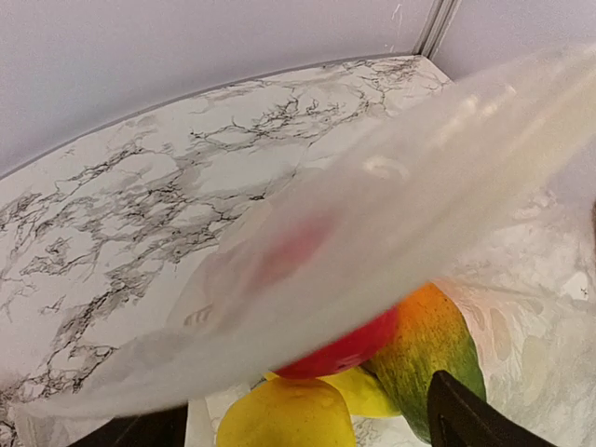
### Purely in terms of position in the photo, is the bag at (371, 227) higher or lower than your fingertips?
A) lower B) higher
B

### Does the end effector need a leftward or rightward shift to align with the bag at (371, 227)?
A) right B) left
A

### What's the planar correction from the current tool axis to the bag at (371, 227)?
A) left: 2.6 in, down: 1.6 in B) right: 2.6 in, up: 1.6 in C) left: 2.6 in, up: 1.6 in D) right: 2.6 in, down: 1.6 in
D

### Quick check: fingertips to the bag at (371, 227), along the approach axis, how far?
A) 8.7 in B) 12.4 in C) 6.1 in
A

